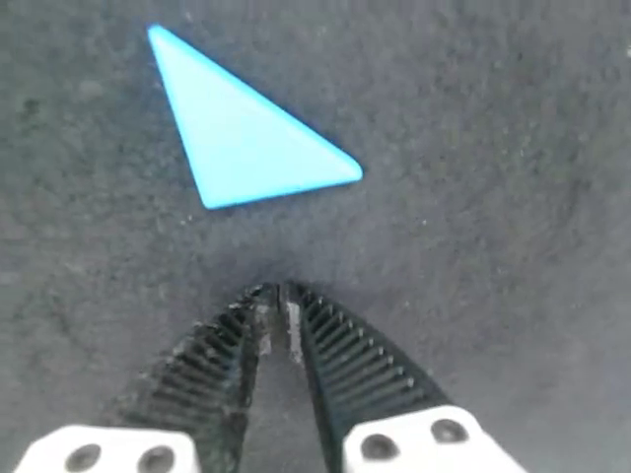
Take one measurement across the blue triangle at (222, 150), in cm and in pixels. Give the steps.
Physical size ≈ 2.9 cm
Edge pixels: (197, 187), (261, 94)
Apparent size = √((261 − 197)² + (187 − 94)²) = 113 px
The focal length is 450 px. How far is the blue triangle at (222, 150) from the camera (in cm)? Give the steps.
Depth = focal length × physical size ÷ apparent size = 450 × 2.9 ÷ 113 = 11.5 cm
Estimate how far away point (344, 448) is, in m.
0.07
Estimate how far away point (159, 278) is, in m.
0.13
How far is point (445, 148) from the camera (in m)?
0.12
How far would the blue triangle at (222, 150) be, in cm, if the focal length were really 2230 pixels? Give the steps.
Depth = focal length × physical size ÷ apparent size = 2230 × 2.9 ÷ 113 = 57.2 cm
